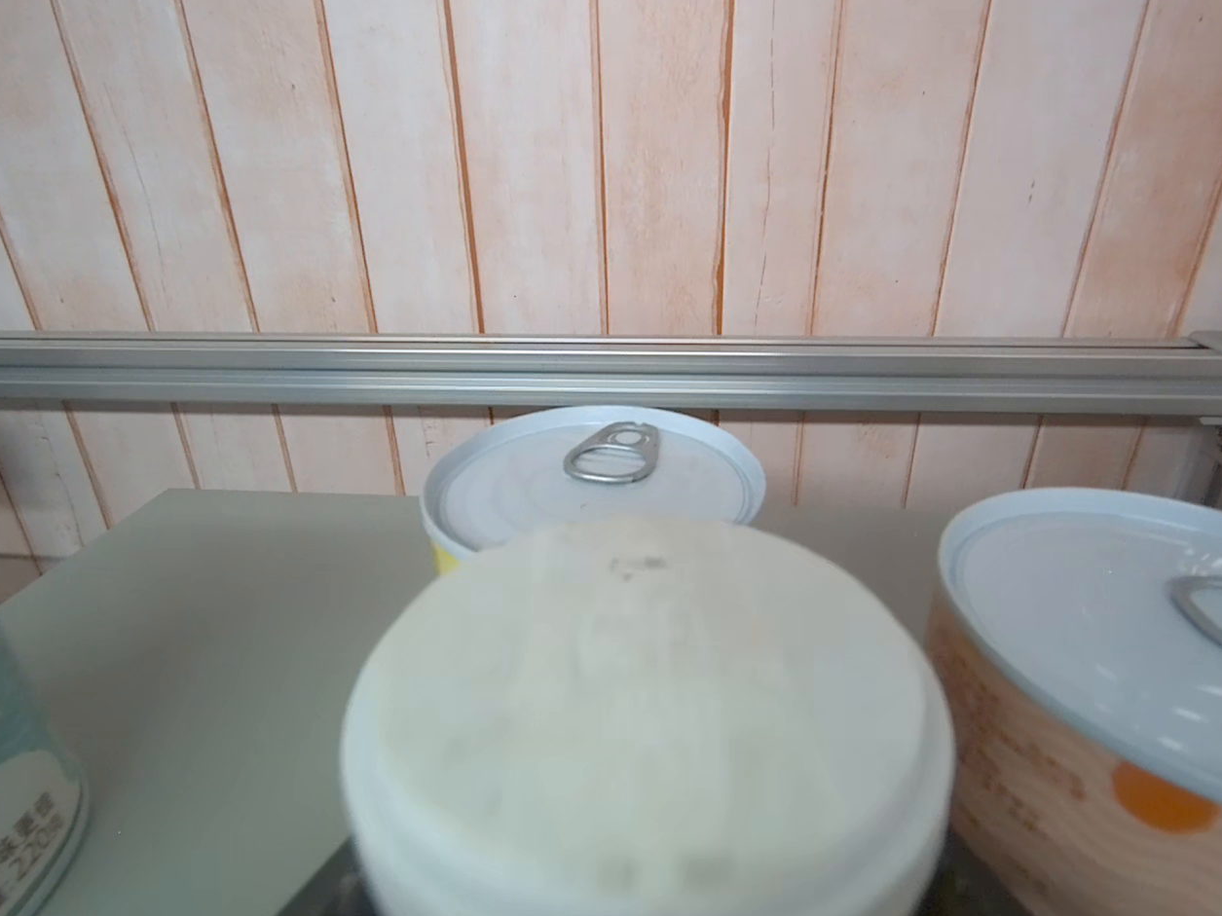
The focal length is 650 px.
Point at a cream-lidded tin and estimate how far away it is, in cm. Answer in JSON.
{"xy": [582, 463], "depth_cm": 15.4}
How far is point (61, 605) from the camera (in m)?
0.209
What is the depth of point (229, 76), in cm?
34.5
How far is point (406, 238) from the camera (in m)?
0.370
